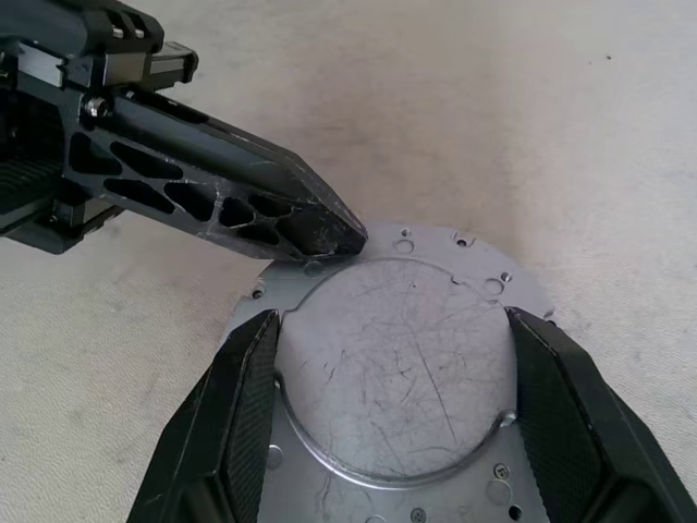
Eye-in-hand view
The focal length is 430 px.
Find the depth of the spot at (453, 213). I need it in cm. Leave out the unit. 16.3
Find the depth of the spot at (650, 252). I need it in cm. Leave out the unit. 15.0
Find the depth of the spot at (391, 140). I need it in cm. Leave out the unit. 18.3
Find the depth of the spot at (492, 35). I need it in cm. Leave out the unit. 21.7
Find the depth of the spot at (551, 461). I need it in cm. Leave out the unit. 7.6
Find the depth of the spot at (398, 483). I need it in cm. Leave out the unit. 8.5
